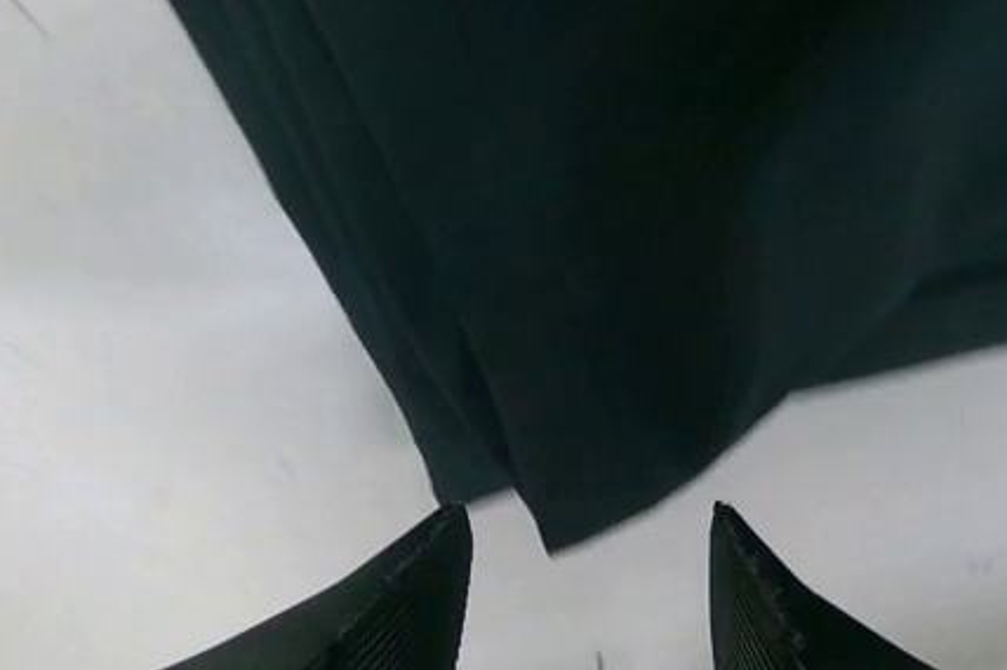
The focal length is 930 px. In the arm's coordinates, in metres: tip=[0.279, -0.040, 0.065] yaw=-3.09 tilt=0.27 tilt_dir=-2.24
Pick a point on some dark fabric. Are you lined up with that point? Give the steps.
Dark fabric: at (650, 137)
Spot straight below the gripper: (553, 369)
Error right in the picture ~ 0.019 m
Error up in the picture ~ 0.044 m
Picture right, in the arm's axes = (cos(yaw), sin(yaw)) = (cos(-3.09), sin(-3.09)) = (-0.999, -0.052)
Picture up, in the arm's axes = (-sin(yaw), cos(yaw)) = (0.052, -0.999)
Move = error right * picture right + error up * picture up = 0.019 * (-0.999, -0.052) + 0.044 * (0.052, -0.999) = (-0.017, -0.045) m
Goal = tip + move = (0.279, -0.040) + (-0.017, -0.045) = (0.262, -0.085) m
Length of the move = sqrt((-0.017)**2 + (-0.045)**2) = 0.048 m
Lined up (within 0.02 m)? 0.048 >= 0.02, so no
